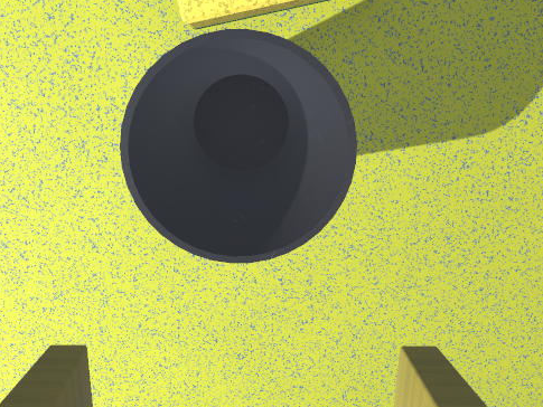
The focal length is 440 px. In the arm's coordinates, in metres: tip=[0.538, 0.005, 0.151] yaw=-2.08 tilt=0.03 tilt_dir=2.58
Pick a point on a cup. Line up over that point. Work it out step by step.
Cup: pixel (239, 145)
Spot straight below the gripper: (244, 194)
Error right in the image ~ -0.004 m
Error up in the image ~ 0.020 m
Image right, in the arm's axes = (cos(yaw), sin(yaw)) = (cos(-2.08), sin(-2.08)) = (-0.487, -0.873)
Image up, in the arm's axes = (-sin(yaw), cos(yaw)) = (0.873, -0.487)
Move = error right * image right + error up * image up = -0.004 * (-0.487, -0.873) + 0.020 * (0.873, -0.487) = (0.019, -0.006) m
Goal = tip + move = (0.538, 0.005) + (0.019, -0.006) = (0.557, -0.001) m
Distance to move = sqrt(0.019**2 + (-0.006)**2) = 0.01992 m
Already lined up (within 0.02 m)? 0.01992 < 0.02, so yes
